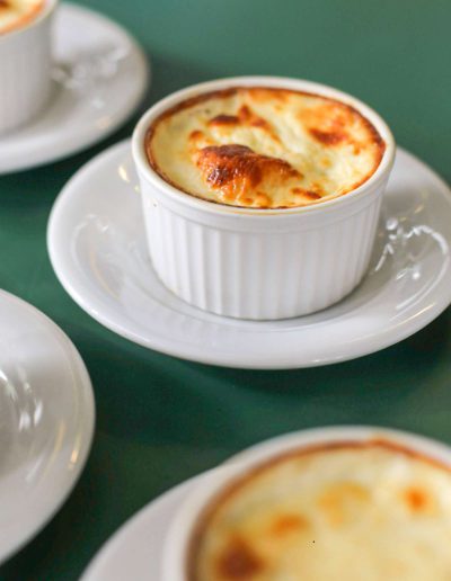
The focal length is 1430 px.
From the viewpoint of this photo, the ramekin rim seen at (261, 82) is 0.54 metres away.
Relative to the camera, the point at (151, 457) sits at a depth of 0.45 metres.
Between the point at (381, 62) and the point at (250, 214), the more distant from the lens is the point at (381, 62).
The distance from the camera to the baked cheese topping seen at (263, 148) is 0.51 metres.
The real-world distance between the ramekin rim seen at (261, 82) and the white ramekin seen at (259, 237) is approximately 0.09 metres.
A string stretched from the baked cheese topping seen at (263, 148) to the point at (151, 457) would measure 0.12 metres.
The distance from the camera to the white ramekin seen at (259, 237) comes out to 0.48 metres.
